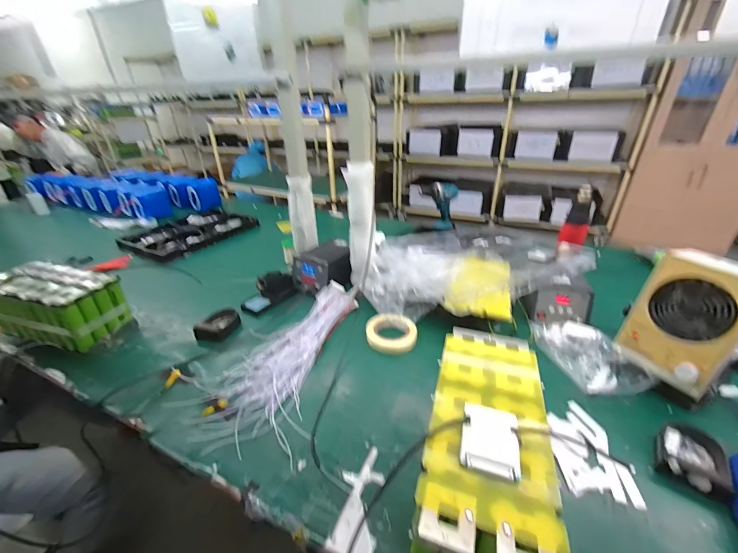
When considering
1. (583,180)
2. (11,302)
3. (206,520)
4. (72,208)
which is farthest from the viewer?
(583,180)

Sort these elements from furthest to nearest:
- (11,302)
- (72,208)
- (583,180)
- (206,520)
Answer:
(583,180), (72,208), (206,520), (11,302)

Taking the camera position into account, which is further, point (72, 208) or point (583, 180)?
point (583, 180)

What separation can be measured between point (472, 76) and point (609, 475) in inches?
105.40

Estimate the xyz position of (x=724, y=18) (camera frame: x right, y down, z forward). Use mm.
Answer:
(493, -358, 443)

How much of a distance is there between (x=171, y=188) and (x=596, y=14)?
5.877 feet

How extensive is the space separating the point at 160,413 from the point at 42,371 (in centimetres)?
35.6

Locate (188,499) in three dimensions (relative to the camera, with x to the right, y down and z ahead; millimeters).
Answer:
(-538, 665, 950)

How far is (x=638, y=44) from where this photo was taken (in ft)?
1.60

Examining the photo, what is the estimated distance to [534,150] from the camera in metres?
2.49

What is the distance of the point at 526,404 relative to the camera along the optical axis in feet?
1.37

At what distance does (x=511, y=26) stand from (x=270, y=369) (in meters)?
0.76

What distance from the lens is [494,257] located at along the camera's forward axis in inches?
33.51

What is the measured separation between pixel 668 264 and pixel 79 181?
2.29 m

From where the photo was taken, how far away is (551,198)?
251.9cm

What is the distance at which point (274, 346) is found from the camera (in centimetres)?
70.8

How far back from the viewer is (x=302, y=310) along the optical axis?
32.96 inches

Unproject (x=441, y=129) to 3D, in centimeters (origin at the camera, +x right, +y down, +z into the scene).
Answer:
(59.9, -122.3, 265.8)

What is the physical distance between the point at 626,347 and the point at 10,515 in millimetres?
1231

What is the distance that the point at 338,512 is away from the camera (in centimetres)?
42.8

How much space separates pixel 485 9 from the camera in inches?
21.61

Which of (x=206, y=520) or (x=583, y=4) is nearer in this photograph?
(x=583, y=4)
